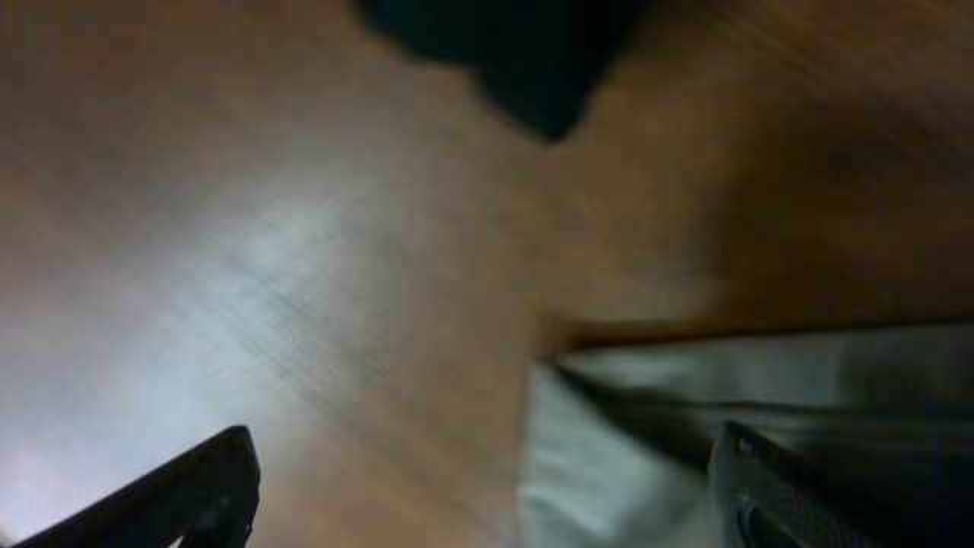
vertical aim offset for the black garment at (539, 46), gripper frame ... Up 70 mm.
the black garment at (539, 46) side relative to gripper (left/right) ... Right.
